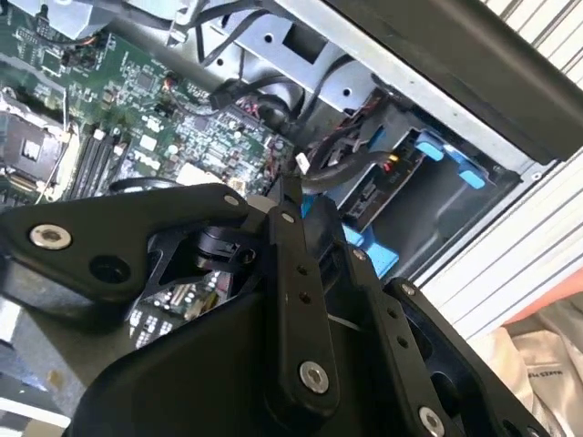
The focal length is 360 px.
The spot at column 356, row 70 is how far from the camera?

0.232 m

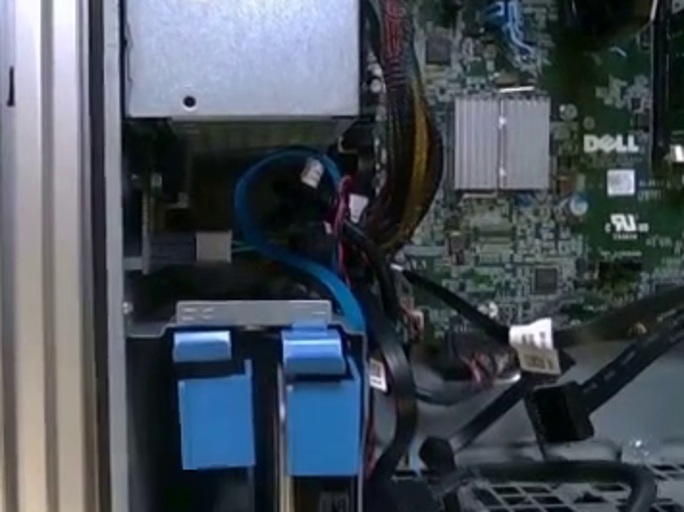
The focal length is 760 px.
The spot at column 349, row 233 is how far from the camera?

0.273 m

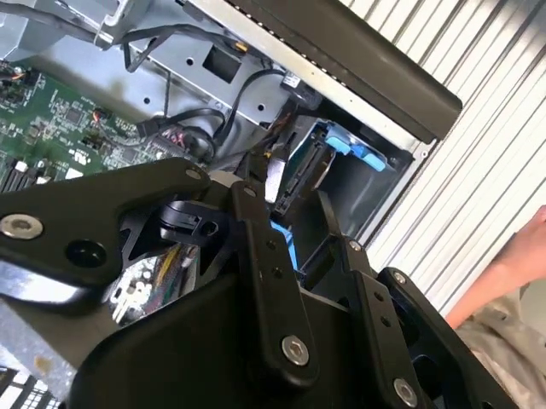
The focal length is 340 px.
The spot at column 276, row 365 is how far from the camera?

0.059 m

